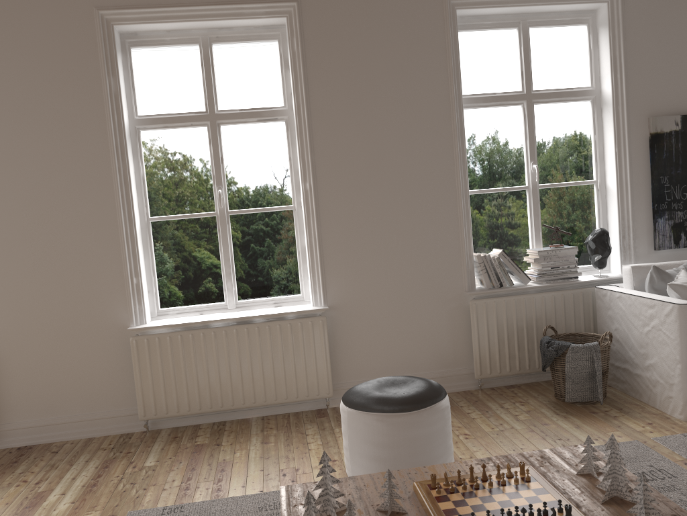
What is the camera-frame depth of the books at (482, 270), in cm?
405.9
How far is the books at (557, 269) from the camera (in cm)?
410.9
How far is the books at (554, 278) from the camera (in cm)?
411.0
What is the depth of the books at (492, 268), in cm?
406.0
